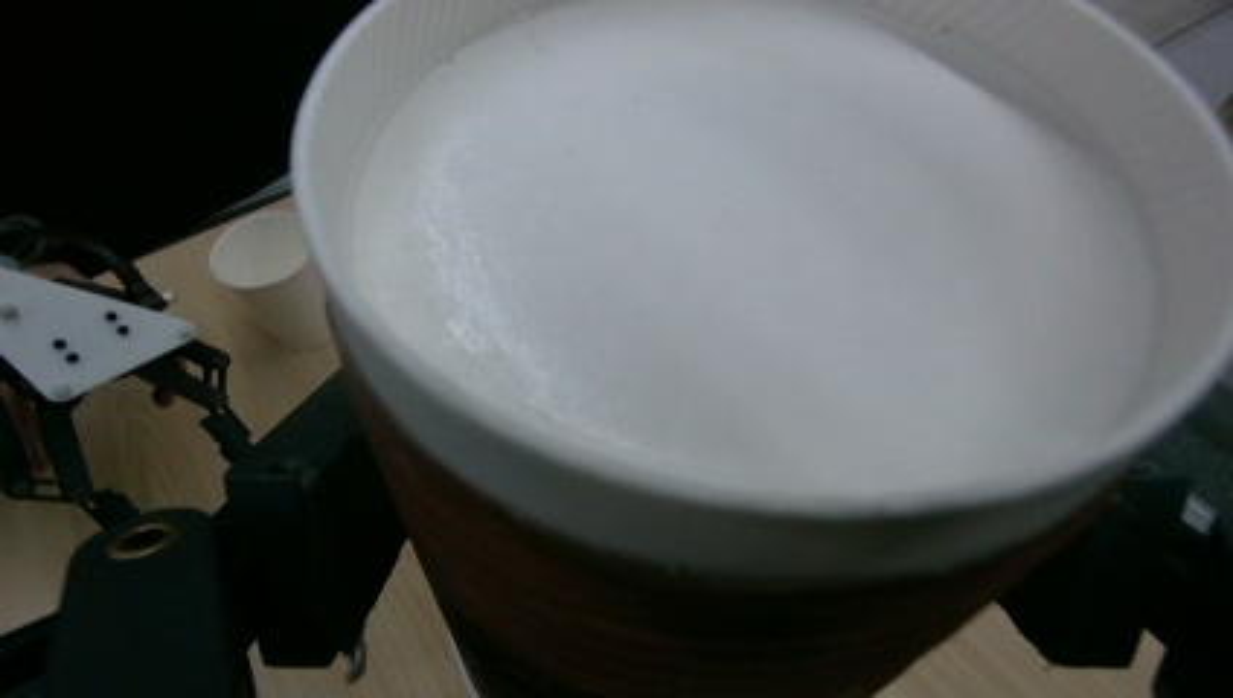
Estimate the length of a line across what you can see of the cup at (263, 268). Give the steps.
True size ≈ 10.5 cm
Opposite edges: (245, 216), (291, 348)
Size in the image = √((291 - 245)² + (348 - 216)²) = 140 px
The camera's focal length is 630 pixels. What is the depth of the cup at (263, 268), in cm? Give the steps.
Depth = focal length × true size / size in the image = 630 × 10.5 / 140 = 47.2 cm
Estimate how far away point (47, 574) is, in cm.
40.4
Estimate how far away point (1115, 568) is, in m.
0.065
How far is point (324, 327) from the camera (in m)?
0.498
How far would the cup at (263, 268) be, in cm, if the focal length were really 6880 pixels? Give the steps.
Depth = focal length × true size / size in the image = 6880 × 10.5 / 140 = 516.0 cm
